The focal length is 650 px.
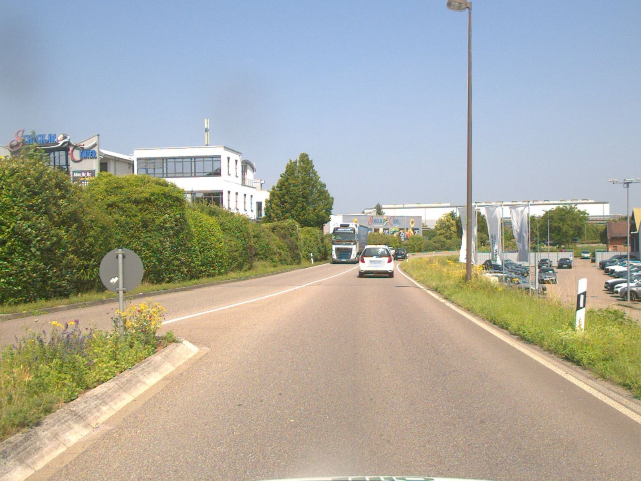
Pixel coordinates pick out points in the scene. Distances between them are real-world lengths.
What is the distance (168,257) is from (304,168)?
44.2 metres

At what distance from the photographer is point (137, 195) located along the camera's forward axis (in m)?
23.7

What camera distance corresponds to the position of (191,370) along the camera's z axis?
308 inches

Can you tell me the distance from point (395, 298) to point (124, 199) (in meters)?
10.6

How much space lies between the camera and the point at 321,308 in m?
15.9

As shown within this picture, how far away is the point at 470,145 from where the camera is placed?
18.7 metres

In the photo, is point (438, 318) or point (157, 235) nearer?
point (438, 318)

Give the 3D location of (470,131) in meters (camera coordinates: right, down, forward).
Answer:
(4.35, -3.00, 18.57)

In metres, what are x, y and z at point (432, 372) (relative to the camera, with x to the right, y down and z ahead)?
(1.33, 1.50, 7.69)

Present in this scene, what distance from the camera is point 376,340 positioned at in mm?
10220

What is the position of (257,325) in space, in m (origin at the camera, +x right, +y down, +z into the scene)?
(-1.15, 1.49, 11.95)

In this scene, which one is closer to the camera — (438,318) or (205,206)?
(438,318)

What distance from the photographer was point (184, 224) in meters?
25.7

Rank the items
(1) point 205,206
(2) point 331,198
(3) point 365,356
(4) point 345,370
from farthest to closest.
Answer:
(2) point 331,198, (1) point 205,206, (3) point 365,356, (4) point 345,370

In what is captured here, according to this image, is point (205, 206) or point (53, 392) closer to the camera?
point (53, 392)

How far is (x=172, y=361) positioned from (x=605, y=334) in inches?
240

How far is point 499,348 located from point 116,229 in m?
16.6

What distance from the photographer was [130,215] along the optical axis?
75.9 ft

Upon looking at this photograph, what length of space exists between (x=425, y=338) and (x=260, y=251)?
3286 cm

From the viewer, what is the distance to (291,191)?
67172 millimetres

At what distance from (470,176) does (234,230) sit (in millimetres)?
18606

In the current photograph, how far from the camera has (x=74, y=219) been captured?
61.5 feet

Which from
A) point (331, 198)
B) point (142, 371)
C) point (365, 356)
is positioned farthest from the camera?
point (331, 198)
